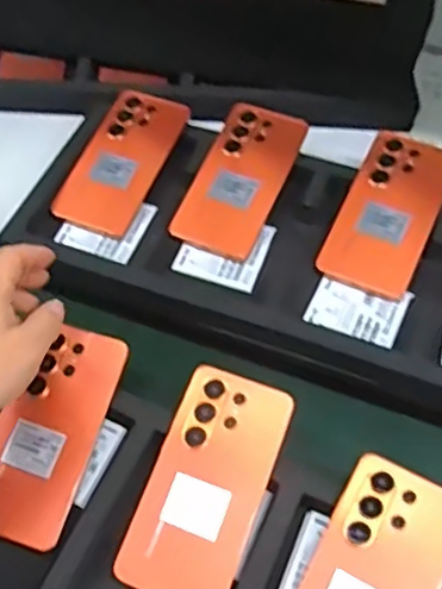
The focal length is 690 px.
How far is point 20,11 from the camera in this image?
2.350 ft

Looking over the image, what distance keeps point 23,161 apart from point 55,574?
418mm

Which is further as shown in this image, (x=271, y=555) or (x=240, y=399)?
(x=240, y=399)

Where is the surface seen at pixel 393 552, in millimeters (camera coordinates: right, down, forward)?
(111, 172, 471)

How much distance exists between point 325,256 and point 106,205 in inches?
7.98

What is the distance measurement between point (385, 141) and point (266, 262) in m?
0.164

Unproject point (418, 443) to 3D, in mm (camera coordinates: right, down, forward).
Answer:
(149, 117, 560)

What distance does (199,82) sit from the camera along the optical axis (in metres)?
0.752

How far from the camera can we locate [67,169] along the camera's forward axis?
65.2 cm

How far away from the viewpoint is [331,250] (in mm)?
625

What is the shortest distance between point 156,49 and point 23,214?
0.823ft

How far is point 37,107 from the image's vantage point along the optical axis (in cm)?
73.7

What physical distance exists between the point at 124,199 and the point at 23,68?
0.233 meters

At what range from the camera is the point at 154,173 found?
2.166 feet

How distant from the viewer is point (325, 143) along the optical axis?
724 millimetres

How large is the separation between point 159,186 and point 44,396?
240mm

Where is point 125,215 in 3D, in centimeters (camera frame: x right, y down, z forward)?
(-9.0, -7.2, 64.2)

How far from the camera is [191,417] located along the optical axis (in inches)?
20.01

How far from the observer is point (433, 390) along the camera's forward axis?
558 mm
